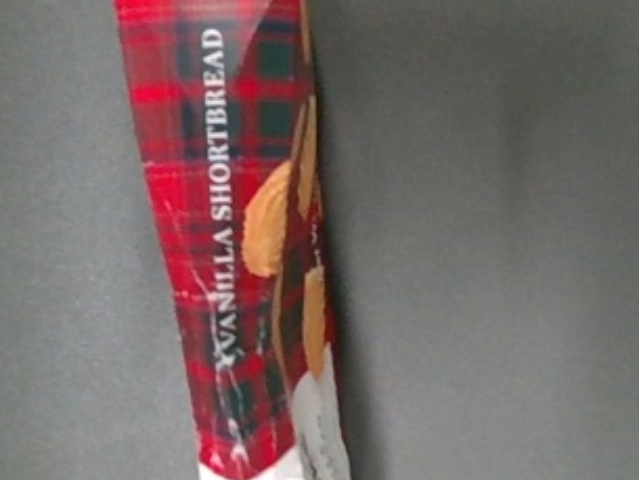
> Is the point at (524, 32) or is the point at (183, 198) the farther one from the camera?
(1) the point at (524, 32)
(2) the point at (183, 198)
1
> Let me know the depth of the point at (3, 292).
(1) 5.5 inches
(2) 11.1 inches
2
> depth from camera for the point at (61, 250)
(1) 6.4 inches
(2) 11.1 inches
2
